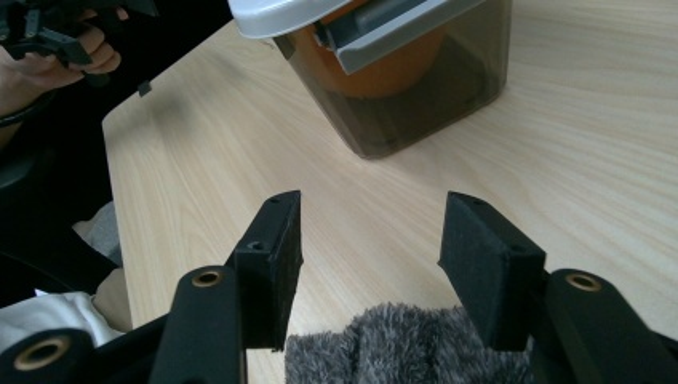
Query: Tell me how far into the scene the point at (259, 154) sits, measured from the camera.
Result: 327 millimetres.
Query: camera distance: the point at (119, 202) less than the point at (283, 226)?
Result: No.
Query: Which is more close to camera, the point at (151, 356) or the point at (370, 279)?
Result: The point at (151, 356).
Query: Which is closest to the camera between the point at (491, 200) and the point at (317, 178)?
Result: The point at (491, 200).
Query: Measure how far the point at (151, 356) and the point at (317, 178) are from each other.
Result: 218 millimetres.
